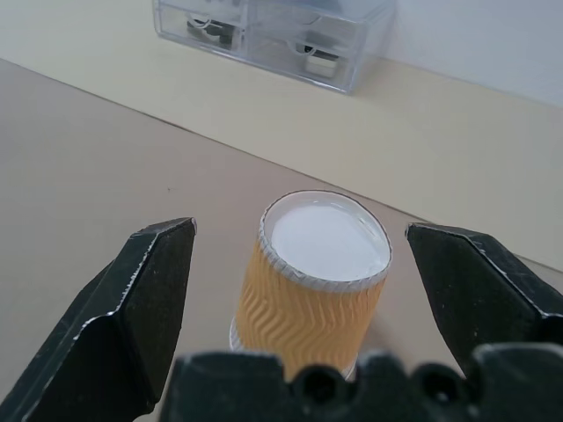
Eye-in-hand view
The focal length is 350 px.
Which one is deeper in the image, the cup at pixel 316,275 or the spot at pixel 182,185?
The spot at pixel 182,185.
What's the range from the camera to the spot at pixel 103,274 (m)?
0.067 m.
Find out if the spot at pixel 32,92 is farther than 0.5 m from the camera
Nope.
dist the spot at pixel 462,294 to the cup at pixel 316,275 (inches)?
1.9 in.
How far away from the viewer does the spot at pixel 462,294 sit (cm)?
7.5 cm.
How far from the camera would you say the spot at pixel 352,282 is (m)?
0.114 m.
